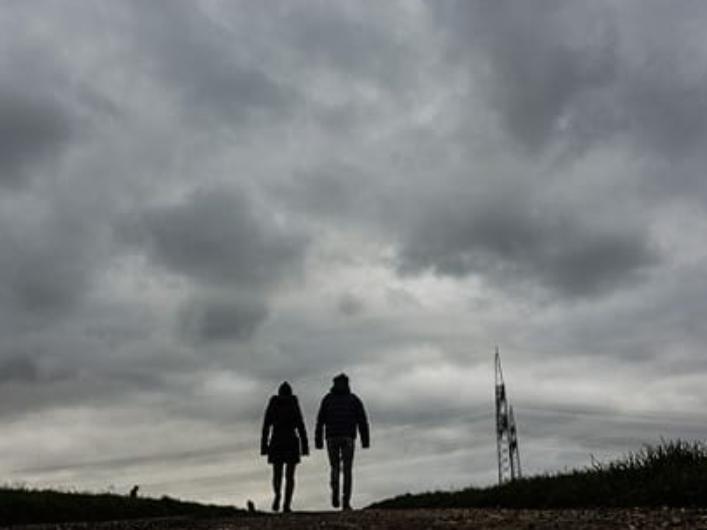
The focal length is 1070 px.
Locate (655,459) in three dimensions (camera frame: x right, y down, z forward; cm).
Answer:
(555, 358, 2004)

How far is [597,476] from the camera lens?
20.5 m

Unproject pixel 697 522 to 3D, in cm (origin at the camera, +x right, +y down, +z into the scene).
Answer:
(429, 322, 1362)

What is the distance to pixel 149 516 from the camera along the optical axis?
25.2 m

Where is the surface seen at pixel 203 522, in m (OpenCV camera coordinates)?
(-2.74, 4.72, 19.58)

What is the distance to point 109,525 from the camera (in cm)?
1929

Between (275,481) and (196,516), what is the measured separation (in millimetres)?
2413

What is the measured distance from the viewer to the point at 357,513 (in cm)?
1963

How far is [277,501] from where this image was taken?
26.1m

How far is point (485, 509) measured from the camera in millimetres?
19556

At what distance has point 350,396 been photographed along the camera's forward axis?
25888mm

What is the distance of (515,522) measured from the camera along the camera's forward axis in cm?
1431

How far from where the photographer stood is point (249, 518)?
20458 mm
